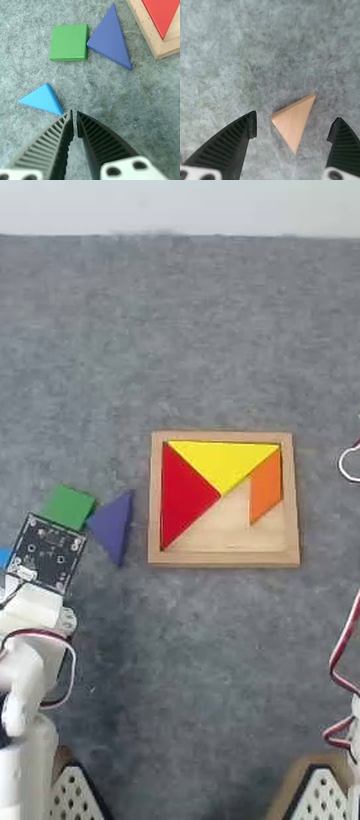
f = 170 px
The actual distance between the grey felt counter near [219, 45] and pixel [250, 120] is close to 5.5cm.
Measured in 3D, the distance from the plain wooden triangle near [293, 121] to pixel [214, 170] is 6.7cm.
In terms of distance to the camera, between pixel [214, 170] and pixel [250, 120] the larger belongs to pixel [250, 120].
